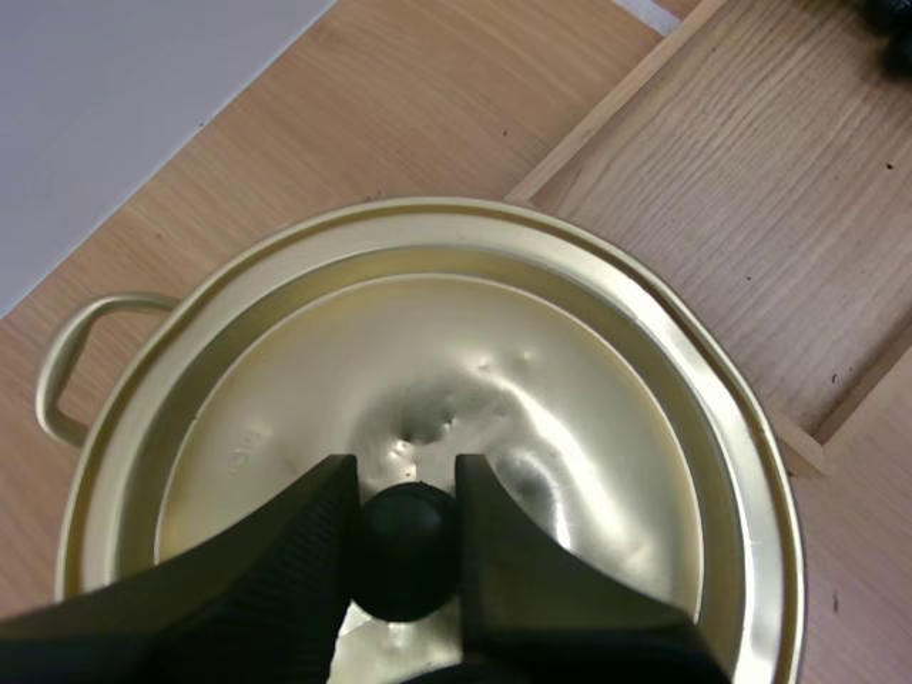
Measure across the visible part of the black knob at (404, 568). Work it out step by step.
Actual span ~ 2.7 cm
Edges: (404, 483), (404, 622)
Span in pixels = 622 - 483 = 139 px
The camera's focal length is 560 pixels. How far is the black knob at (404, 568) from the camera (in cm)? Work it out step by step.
Distance from the camera = focal length * actual span / span in pixels = 560 * 2.7 / 139 = 10.9 cm
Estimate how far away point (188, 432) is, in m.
0.14
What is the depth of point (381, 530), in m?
0.11
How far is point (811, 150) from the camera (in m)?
0.24
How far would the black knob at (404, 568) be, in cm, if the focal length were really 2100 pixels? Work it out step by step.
Distance from the camera = focal length * actual span / span in pixels = 2100 * 2.7 / 139 = 40.8 cm
